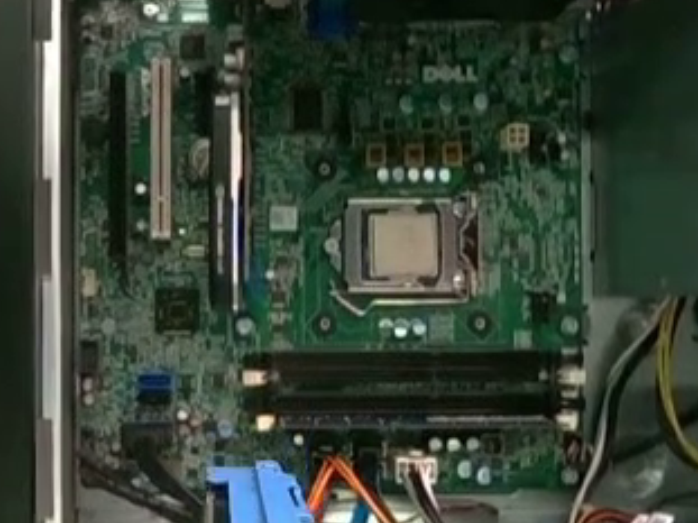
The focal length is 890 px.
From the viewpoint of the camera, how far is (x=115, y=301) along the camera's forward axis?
0.418 meters

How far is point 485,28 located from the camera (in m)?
0.453

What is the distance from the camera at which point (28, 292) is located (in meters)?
0.265

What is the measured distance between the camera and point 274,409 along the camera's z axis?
41.3cm

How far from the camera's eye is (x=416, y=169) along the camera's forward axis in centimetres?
43.5

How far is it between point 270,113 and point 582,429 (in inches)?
8.47

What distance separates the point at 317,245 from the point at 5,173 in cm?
19.1

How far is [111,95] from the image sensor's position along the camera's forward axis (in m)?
0.420

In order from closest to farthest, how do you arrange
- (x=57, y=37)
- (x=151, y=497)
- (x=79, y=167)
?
(x=57, y=37), (x=151, y=497), (x=79, y=167)

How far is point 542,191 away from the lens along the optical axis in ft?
1.474

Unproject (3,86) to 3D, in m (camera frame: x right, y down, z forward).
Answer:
(-0.108, -0.055, 0.267)

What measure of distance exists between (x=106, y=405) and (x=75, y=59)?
16.8 cm

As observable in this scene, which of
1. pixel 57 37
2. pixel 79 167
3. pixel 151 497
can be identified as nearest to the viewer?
pixel 57 37

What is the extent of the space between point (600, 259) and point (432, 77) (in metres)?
0.120

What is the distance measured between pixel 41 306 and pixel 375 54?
9.22 inches

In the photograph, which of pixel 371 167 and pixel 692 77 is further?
pixel 371 167

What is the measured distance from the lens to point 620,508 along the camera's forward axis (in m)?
0.448

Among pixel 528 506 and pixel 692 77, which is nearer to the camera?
pixel 692 77

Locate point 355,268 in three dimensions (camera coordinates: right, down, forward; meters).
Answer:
(0.002, 0.003, 0.430)

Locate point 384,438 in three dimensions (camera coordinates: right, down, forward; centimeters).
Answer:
(1.6, 8.4, 42.3)

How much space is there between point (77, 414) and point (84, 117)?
0.144 metres

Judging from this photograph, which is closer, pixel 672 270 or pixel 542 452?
pixel 672 270

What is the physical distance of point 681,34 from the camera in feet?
1.228
